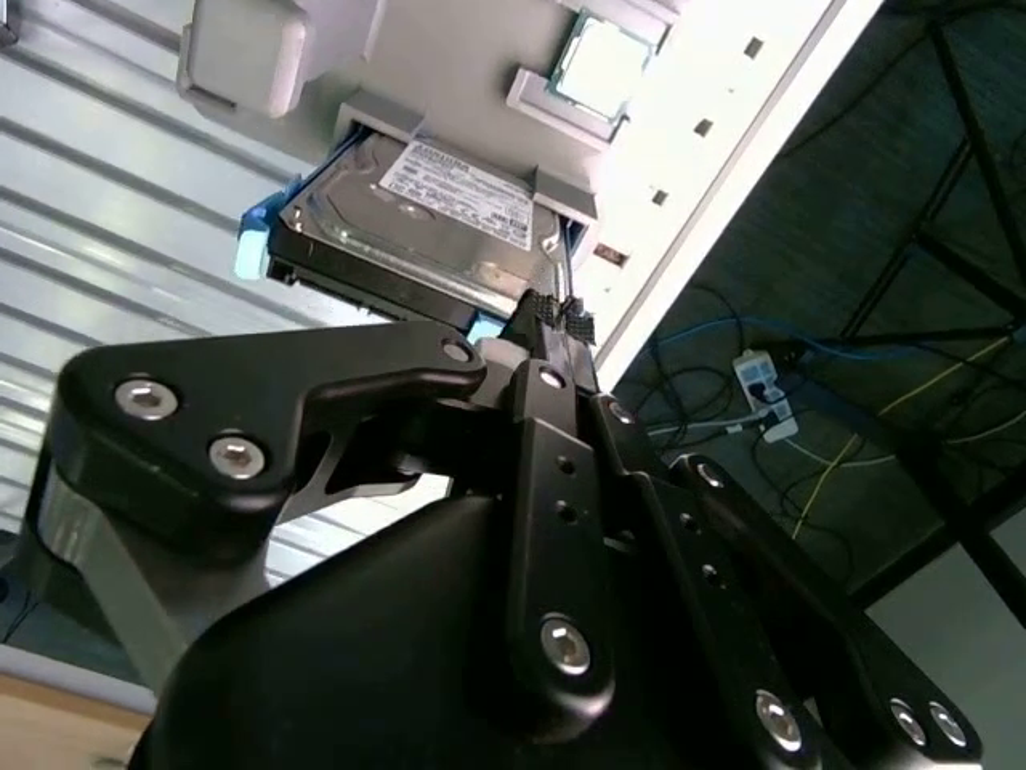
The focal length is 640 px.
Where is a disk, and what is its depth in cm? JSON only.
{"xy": [428, 188], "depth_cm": 25.2}
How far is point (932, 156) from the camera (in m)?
1.067
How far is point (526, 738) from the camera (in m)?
0.061
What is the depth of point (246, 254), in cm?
18.4
